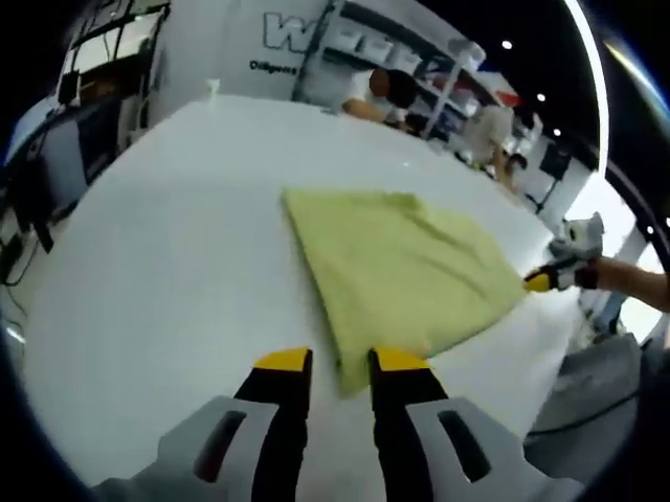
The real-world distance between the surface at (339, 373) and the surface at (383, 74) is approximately 134.8 cm.
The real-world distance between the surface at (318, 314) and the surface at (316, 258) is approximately 5.2 cm.
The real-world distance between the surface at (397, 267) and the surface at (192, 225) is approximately 20.2 cm.
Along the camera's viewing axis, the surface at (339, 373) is 12.8 cm out.
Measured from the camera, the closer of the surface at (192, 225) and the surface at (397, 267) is the surface at (192, 225).
